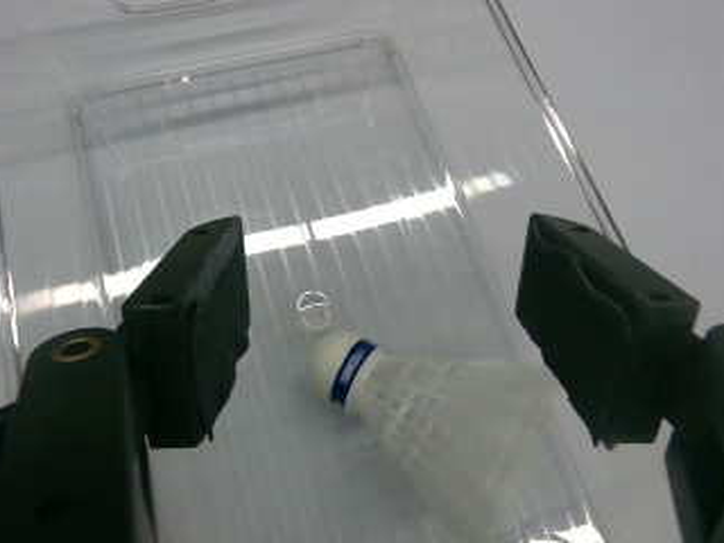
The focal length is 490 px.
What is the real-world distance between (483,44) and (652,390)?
0.733ft

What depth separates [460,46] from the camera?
252 mm

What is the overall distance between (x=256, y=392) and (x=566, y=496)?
4.84 inches

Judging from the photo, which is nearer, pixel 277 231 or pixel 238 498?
pixel 238 498

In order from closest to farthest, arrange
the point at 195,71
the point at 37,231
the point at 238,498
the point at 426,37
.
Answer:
the point at 238,498 → the point at 37,231 → the point at 195,71 → the point at 426,37

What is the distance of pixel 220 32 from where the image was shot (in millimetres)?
236

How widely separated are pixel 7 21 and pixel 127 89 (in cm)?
6.8

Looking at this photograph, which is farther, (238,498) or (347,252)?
(347,252)

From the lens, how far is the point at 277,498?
0.172m

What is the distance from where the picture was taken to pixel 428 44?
0.250m

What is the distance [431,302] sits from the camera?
0.668ft

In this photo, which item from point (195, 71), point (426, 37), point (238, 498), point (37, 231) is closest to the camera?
point (238, 498)

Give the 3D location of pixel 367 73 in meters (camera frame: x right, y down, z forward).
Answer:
(0.003, -0.096, 0.238)

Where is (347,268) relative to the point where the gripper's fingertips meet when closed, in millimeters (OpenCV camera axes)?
(-8, 3, 96)

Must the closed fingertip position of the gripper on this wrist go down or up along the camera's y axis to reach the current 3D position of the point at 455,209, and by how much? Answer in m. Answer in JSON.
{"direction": "up", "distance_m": 0.023}

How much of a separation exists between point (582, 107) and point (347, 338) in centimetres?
17.0

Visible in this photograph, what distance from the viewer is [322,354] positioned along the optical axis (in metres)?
0.188

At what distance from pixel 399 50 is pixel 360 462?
194mm

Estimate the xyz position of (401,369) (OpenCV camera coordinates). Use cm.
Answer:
(1.4, 3.6, 18.2)

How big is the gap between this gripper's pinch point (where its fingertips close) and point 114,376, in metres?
0.058

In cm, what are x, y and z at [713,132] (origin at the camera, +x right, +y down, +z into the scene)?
(18.0, -7.2, 25.4)

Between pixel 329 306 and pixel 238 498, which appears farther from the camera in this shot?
pixel 329 306

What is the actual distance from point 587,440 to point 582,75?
18.1cm

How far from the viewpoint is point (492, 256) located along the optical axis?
0.215 metres

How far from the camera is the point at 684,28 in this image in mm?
277

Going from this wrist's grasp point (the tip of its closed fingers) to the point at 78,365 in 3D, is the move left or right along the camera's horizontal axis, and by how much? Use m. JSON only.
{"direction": "left", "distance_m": 0.042}

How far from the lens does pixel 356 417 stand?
0.597ft
